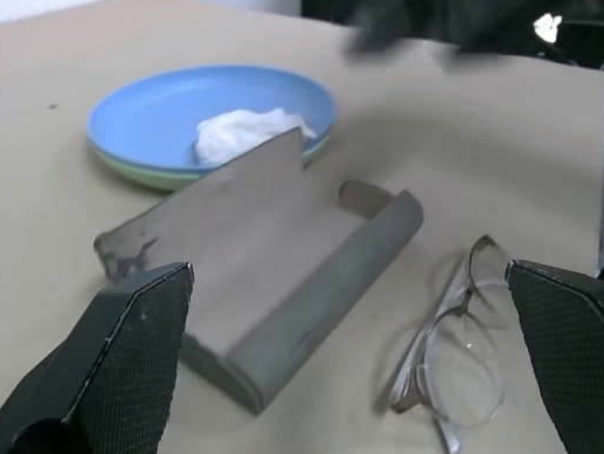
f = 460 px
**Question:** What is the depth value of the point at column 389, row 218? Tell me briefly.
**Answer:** The point at column 389, row 218 sits about 25.1cm away.

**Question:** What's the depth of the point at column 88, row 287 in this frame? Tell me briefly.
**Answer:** It's 24.7cm away.

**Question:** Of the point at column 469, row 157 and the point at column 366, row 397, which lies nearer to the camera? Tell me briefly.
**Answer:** The point at column 366, row 397, it seems.

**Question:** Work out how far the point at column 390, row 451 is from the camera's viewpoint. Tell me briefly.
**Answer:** About 17.7cm from the camera.

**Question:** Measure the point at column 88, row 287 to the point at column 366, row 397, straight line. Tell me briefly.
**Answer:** Around 15.7cm, point to point.

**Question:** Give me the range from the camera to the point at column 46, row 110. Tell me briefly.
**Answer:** 43.1cm or so.

